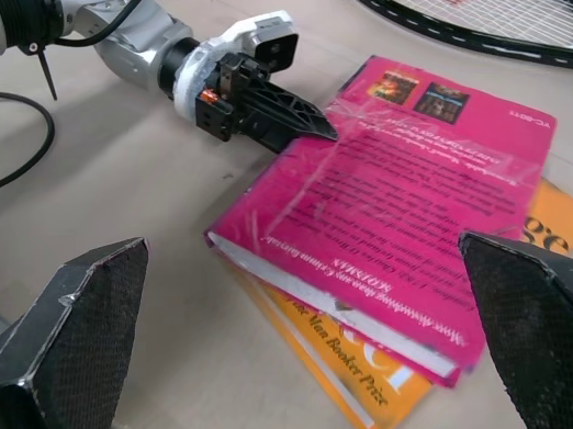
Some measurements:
Tell me the distance between the camera and the spot at column 45, row 249.
=> 11.3 inches
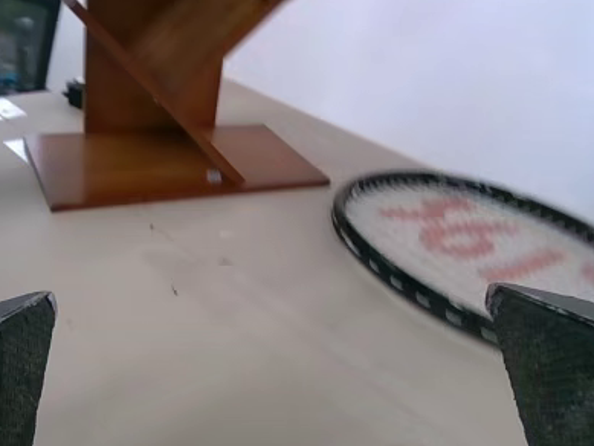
Tell me the distance between the camera and the spot at column 271, row 266.
=> 19.6 inches
